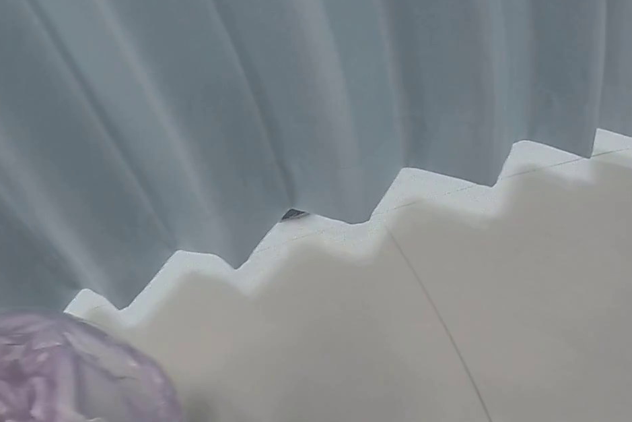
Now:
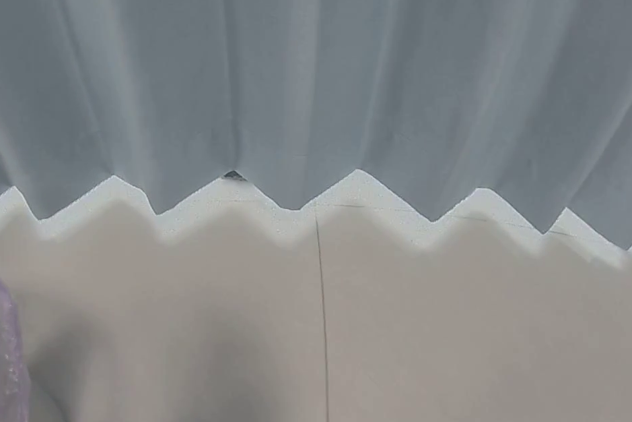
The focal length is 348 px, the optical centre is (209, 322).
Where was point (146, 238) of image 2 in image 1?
[230, 297]
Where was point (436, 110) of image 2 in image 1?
[455, 82]
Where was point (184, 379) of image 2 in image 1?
[323, 416]
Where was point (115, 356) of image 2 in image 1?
[241, 416]
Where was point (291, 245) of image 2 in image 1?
[370, 257]
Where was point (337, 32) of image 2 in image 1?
[349, 43]
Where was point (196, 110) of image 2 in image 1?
[246, 159]
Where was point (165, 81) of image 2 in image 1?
[212, 138]
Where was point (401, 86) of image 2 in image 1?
[415, 75]
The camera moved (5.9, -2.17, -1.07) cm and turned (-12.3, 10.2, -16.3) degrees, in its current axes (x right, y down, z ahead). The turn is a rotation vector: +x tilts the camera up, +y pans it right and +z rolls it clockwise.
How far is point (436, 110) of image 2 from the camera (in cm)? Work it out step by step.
Same point in image 1: (455, 82)
Lens distortion: too large to triangulate
Estimated depth ≈ 32.1 cm
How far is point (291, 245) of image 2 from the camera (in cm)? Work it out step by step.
Same point in image 1: (370, 257)
Lens distortion: too large to triangulate
Estimated depth ≈ 46.3 cm
